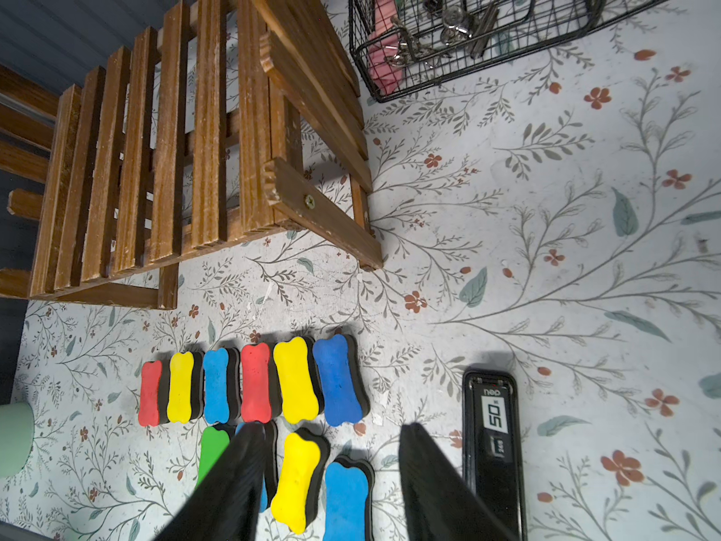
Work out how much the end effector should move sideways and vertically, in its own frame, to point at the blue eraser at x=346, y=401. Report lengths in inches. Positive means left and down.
-0.3, +5.1
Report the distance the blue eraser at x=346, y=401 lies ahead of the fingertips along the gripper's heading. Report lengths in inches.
4.9
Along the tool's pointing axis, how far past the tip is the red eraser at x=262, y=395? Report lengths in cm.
15.4
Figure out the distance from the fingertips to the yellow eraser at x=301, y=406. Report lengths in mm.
205
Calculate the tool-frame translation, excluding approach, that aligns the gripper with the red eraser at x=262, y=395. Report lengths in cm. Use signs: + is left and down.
+7.4, +15.6
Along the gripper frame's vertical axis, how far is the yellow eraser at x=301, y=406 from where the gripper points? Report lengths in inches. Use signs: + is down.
+5.9
